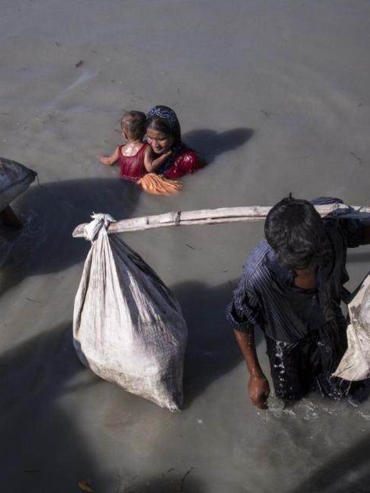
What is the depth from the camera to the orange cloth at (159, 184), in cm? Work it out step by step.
Edges: (138, 179), (178, 191)
True size across the line of sight ≈ 35.1 cm
Apparent size = √((178 − 138)² + (191 − 179)²) = 42 px
Focal length ≈ 560 px
Depth = focal length × true size ÷ apparent size = 560 × 35.1 ÷ 42 = 468.0 cm
